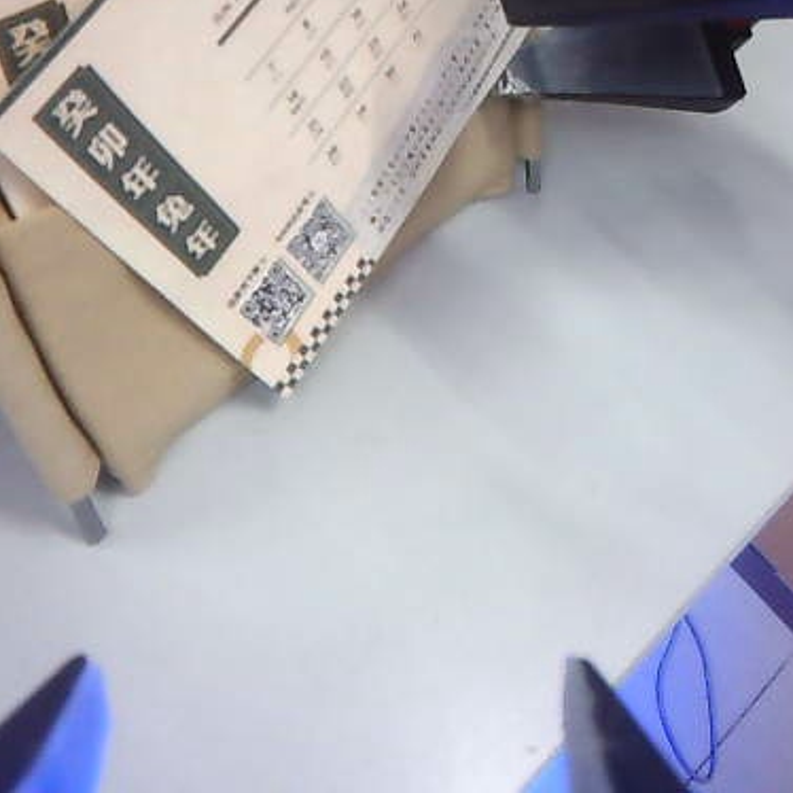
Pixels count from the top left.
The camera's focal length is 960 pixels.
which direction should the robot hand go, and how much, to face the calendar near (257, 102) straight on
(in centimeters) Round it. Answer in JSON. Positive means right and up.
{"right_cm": -3, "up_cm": 1}
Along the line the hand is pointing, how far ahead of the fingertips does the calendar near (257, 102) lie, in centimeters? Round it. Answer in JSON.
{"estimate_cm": 15}
